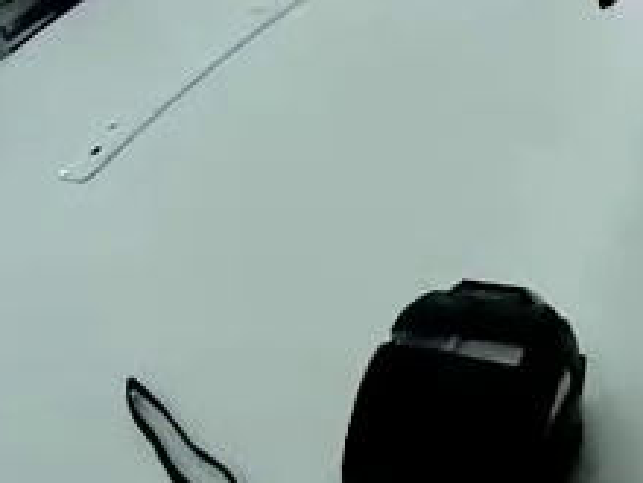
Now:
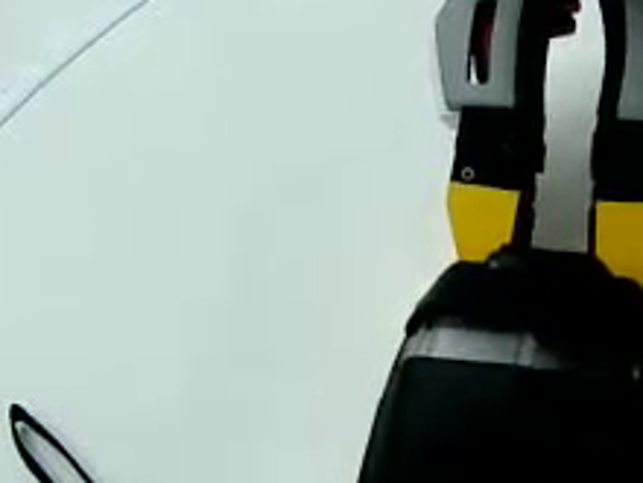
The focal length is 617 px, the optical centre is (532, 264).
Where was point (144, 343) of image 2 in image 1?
[246, 333]
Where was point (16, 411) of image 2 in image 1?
[131, 382]
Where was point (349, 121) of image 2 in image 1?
[436, 152]
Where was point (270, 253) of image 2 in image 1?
[356, 265]
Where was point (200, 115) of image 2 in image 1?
[310, 139]
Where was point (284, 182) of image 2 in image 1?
[375, 205]
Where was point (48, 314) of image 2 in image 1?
[169, 303]
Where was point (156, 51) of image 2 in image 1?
[276, 75]
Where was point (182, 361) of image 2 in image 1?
[275, 349]
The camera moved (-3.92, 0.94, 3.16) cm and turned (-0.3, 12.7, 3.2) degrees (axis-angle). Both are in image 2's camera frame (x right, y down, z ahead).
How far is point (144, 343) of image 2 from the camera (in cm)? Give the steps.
In image 1: (246, 333)
Lens distortion: too large to triangulate
Estimated depth ≈ 18.2 cm
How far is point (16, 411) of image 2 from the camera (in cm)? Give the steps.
In image 1: (131, 382)
Lens distortion: too large to triangulate
Estimated depth ≈ 15.0 cm
